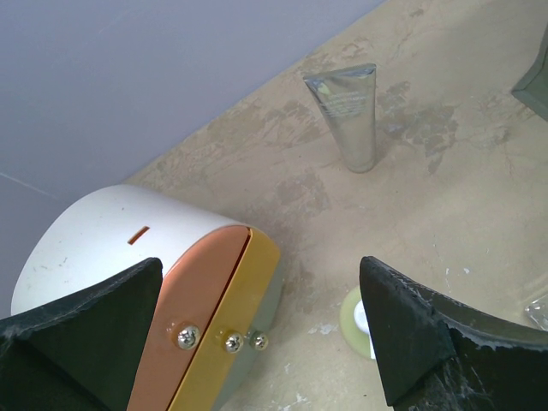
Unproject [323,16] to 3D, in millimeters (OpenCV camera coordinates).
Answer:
(81, -346, 597)

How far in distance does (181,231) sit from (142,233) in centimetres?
3.6

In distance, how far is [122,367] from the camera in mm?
109

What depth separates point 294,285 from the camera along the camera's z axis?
1.581ft

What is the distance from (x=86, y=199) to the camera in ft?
1.150

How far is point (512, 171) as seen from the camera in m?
0.438

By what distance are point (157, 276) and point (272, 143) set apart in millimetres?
470

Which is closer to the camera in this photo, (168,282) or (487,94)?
(168,282)

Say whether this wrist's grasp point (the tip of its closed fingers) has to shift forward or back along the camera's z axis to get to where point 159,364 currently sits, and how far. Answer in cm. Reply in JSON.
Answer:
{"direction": "forward", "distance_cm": 12.5}

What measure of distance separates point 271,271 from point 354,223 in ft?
0.539

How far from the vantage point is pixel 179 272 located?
10.61 inches

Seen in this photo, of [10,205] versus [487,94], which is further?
[10,205]

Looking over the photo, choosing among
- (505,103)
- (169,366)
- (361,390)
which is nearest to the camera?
(169,366)

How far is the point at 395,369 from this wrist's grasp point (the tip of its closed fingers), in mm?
68

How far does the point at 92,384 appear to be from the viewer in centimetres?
9.1

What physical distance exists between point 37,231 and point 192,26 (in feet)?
1.387

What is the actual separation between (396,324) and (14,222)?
62.3cm

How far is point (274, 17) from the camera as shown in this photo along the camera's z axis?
56.0cm

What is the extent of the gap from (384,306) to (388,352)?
0.049 feet

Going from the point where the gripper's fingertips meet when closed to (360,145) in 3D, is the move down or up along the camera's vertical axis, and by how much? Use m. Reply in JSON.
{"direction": "up", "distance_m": 0.110}

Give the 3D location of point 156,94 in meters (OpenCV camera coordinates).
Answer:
(-0.212, -0.198, 0.576)

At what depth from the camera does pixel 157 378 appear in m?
0.277

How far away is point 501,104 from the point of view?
0.476 m

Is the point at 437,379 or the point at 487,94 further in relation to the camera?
the point at 487,94

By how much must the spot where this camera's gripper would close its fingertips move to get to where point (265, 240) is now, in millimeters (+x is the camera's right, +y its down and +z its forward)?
(-5, 10, 215)

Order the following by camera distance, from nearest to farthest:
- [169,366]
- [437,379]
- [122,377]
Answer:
1. [437,379]
2. [122,377]
3. [169,366]

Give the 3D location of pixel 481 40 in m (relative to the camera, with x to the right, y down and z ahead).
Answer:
(0.323, -0.266, 0.523)
